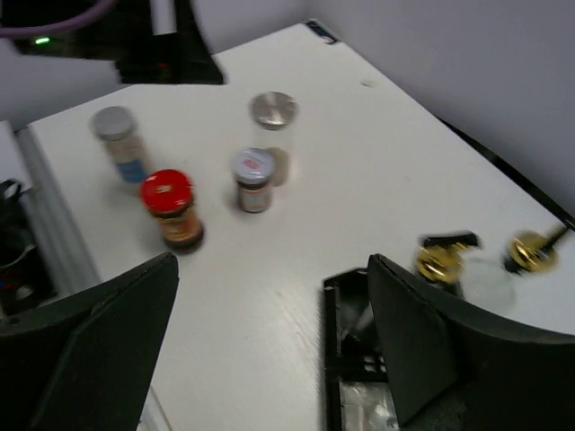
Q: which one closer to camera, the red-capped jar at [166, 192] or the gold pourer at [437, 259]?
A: Going with the gold pourer.
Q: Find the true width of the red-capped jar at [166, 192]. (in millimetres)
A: About 55 mm, judging by the image.
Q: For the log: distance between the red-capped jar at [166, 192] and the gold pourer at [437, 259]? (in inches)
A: It's about 12.9 in.
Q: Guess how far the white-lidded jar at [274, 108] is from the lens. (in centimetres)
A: The white-lidded jar at [274, 108] sits about 49.9 cm away.
